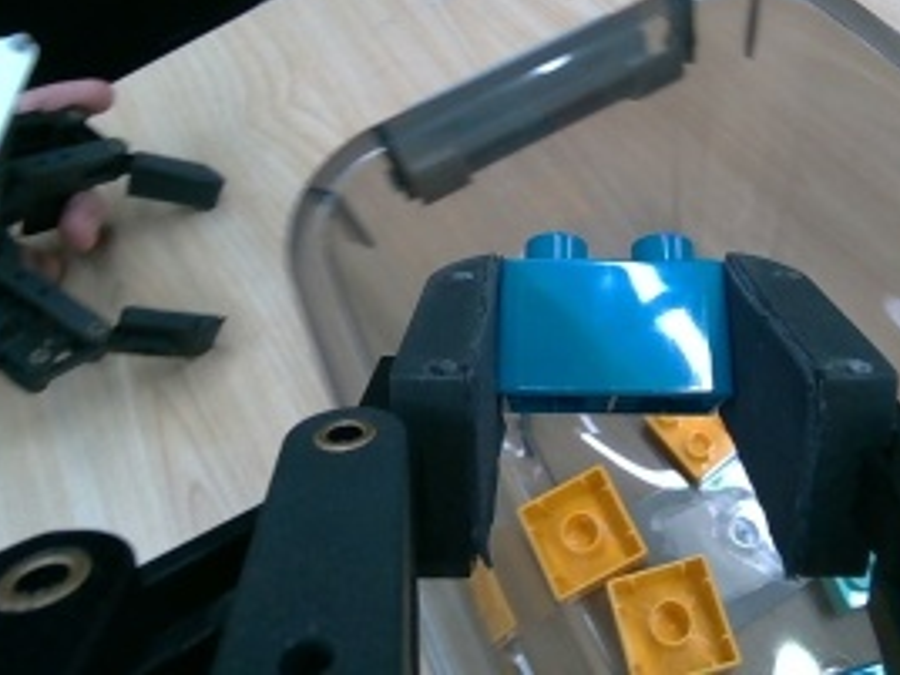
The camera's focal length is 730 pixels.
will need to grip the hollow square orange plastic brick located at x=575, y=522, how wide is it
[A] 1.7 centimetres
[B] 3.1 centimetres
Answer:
B
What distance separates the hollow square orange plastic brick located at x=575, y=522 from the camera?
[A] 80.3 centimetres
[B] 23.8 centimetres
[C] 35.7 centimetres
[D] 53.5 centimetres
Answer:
B
